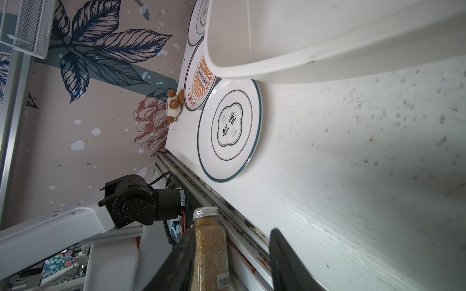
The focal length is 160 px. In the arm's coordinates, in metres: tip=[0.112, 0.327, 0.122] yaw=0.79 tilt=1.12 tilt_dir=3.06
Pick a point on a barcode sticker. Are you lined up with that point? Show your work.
Barcode sticker: pixel (224, 277)
Spot straight below the gripper: (317, 220)
Error right in the picture ≈ -0.130 m
Error up in the picture ≈ -0.077 m
Picture right, in the arm's axes = (cos(yaw), sin(yaw)) = (cos(0.79), sin(0.79)) = (0.704, 0.710)
Picture up, in the arm's axes = (-sin(yaw), cos(yaw)) = (-0.710, 0.704)
Move = error right × picture right + error up × picture up = -0.130 × (0.704, 0.710) + (-0.077) × (-0.710, 0.704) = (-0.037, -0.147) m
Goal = tip + move = (0.112, 0.327) + (-0.037, -0.147) = (0.075, 0.180) m
Length of the move = √((-0.037)² + (-0.147)²) = 0.152 m
Lined up (within 0.02 m)? 0.152 ≥ 0.02, so no
